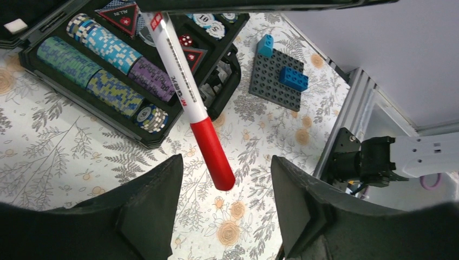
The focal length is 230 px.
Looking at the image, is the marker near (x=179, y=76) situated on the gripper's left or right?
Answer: Left
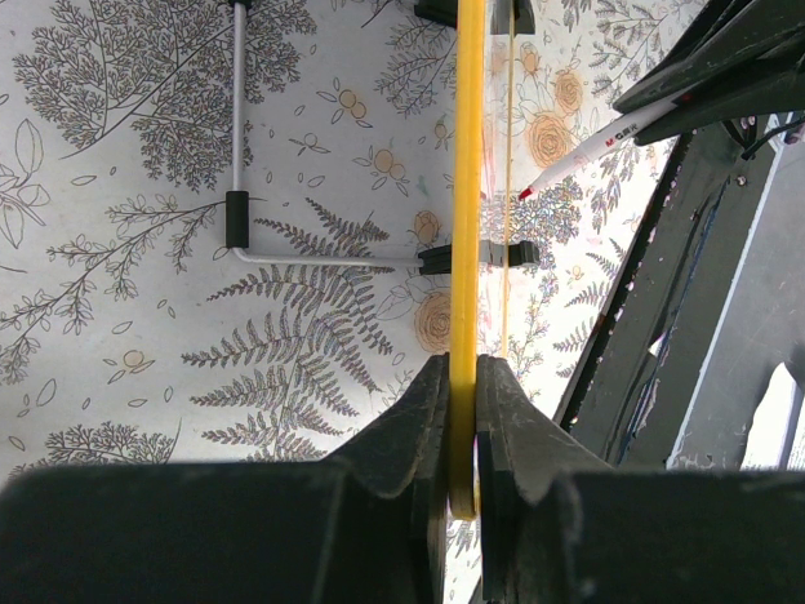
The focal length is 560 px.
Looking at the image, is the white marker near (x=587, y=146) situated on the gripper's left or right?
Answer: Right
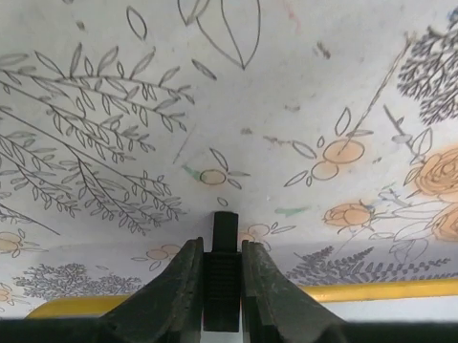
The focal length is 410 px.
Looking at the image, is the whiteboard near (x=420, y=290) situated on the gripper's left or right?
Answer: Right
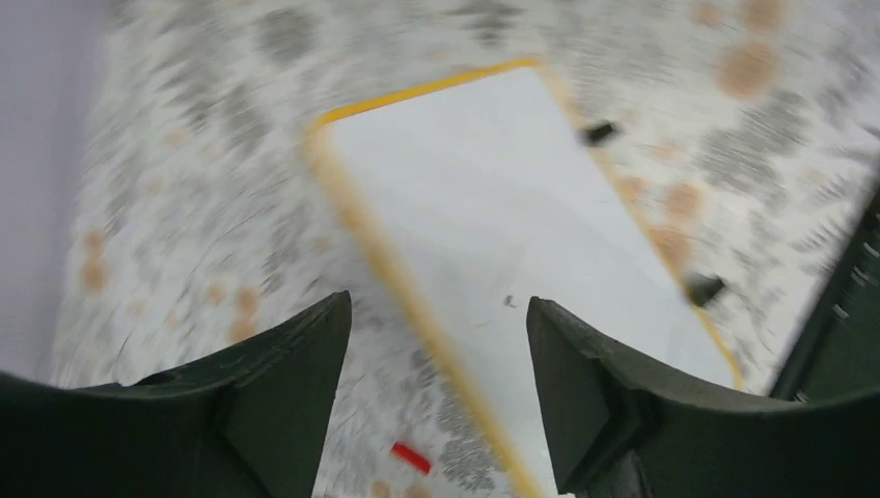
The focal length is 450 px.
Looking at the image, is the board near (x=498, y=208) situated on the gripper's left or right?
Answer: Right
